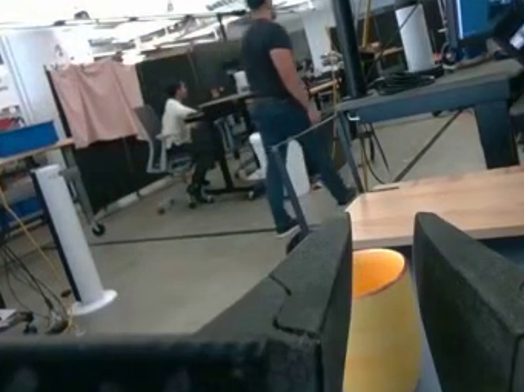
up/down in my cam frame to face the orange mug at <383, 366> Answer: In the picture, down.
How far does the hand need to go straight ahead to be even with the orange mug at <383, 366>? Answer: 7.6 inches more.
